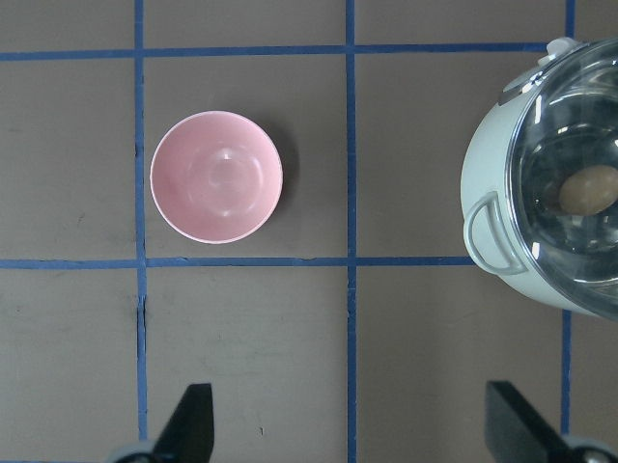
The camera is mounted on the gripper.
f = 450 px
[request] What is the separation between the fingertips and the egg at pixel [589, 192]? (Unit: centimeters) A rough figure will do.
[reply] 40 cm
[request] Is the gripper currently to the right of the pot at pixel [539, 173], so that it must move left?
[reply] no
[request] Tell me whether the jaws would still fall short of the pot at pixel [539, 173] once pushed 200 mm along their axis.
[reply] yes
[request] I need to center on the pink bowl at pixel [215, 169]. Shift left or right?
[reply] left
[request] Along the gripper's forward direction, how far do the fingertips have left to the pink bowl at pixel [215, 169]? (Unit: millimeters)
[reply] 353 mm
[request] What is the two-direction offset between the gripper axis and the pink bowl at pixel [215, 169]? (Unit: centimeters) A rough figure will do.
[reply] 12 cm left, then 9 cm up
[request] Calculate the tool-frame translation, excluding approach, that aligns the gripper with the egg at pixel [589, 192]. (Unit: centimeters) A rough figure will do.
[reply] 26 cm right, then 7 cm up
